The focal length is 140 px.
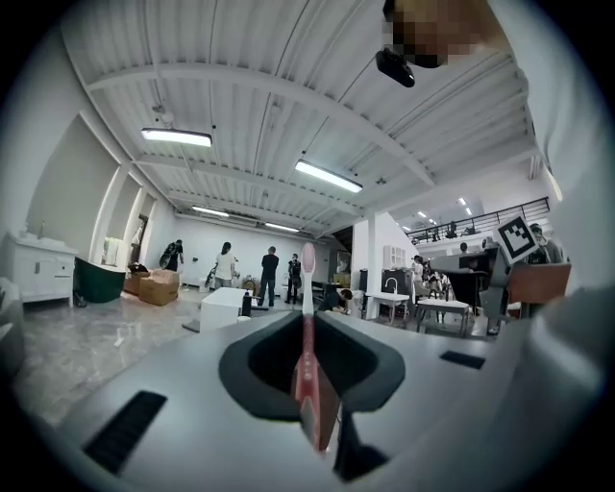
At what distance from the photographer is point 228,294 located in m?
2.18

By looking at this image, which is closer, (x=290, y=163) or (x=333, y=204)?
(x=290, y=163)

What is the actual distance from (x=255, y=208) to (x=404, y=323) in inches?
186.32

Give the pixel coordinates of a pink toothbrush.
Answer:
[306, 316]

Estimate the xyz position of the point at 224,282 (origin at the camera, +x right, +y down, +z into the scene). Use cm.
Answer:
(-180.1, 87.5, 281.1)

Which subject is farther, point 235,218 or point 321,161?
point 235,218

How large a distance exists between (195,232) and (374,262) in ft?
18.00

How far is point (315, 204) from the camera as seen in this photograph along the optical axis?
378.6 cm

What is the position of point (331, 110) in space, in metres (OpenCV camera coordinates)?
(0.247, -1.391, 1.212)

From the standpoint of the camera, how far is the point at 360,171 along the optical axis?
2334 mm

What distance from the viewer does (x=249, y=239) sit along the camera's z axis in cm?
493.5

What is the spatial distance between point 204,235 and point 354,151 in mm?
5015

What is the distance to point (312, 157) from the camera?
2.15 m

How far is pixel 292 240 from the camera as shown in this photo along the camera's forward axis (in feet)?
18.33

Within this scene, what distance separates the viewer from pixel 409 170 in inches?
80.58

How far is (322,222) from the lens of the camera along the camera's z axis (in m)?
5.02

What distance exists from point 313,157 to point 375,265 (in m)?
2.45

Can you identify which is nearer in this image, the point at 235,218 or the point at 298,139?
the point at 298,139
